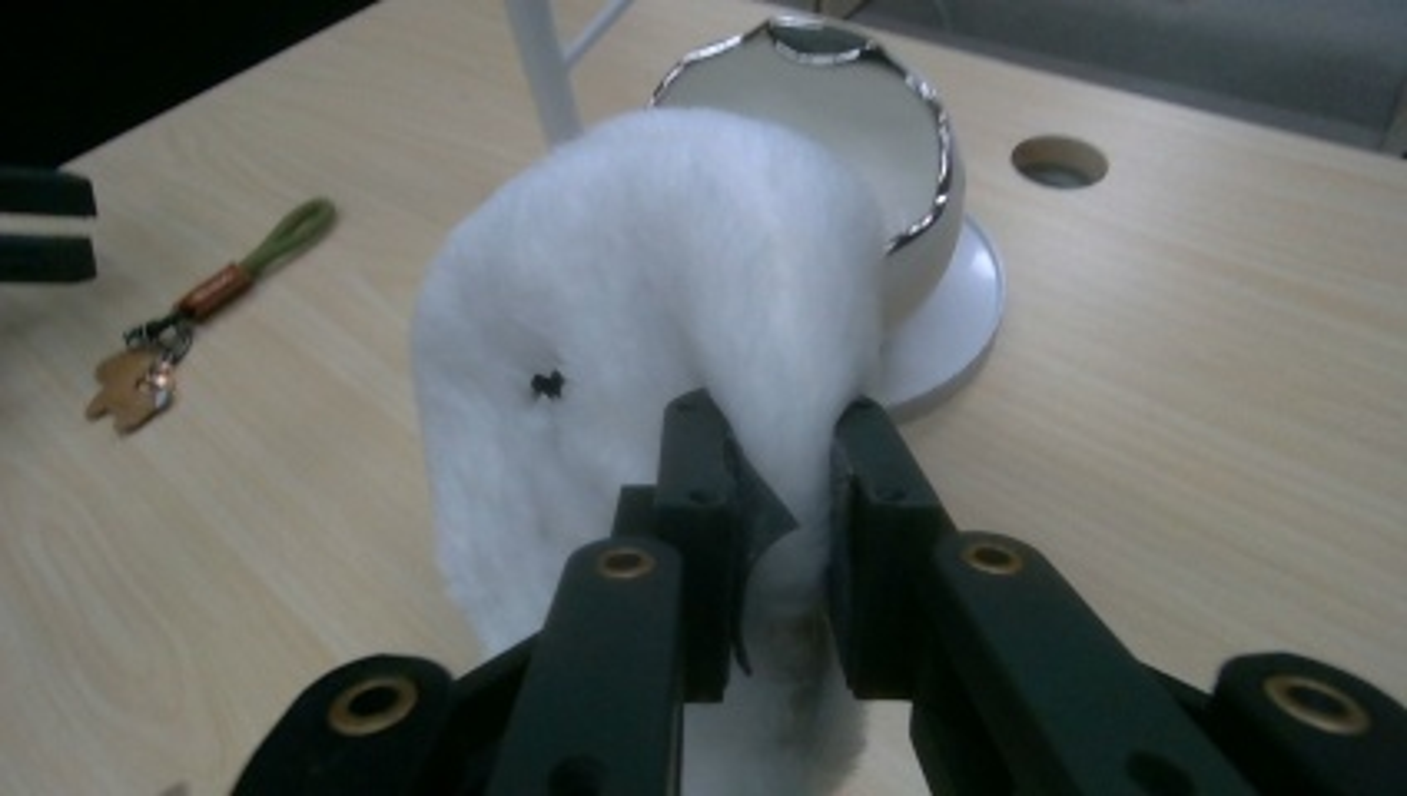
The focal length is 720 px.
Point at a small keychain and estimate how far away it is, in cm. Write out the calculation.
Position in the image: (134, 373)
Endpoints: (108, 412), (293, 209)
Size in pixels = sqrt((293 - 108)^2 + (412 - 209)^2) = 275 px
True size: about 14.8 cm
Distance = focal length * true size / size in pixels = 720 * 14.8 / 275 = 38.7 cm
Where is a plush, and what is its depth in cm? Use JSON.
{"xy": [658, 273], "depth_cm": 10.7}
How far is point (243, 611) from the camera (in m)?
0.28
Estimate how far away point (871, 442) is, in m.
0.09
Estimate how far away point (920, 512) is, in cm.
7.6
